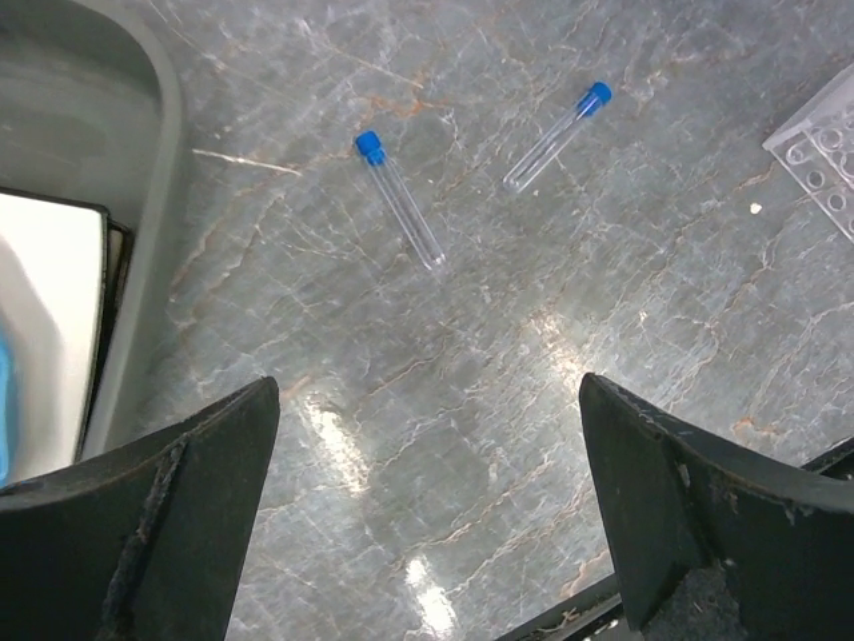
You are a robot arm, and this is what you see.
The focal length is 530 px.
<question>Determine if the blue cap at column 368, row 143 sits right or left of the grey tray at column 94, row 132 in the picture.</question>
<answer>Right.</answer>
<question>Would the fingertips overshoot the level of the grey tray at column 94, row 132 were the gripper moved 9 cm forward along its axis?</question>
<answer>No.</answer>
